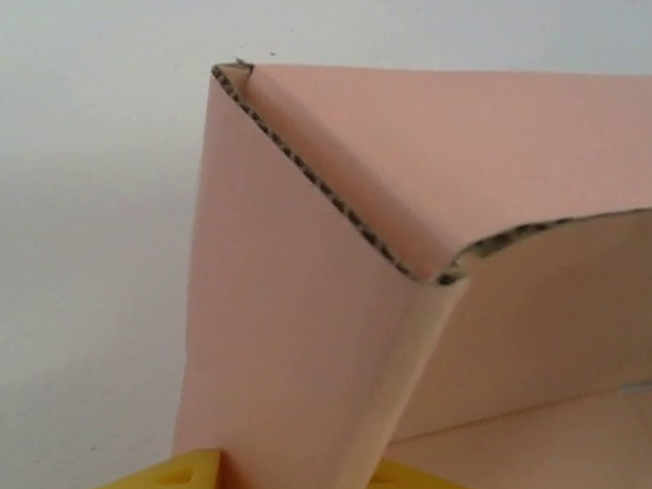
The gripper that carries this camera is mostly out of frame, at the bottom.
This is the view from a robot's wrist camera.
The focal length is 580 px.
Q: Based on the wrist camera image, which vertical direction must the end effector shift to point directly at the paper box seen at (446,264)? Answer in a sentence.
In the gripper's camera frame, the direction toward the paper box seen at (446,264) is up.
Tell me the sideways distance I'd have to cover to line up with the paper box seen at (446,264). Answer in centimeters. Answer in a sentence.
The side offset from the fingertips to the paper box seen at (446,264) works out to 1.5cm right.
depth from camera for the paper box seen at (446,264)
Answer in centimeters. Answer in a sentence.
The camera's distance to the paper box seen at (446,264) comes out to 4.8cm.
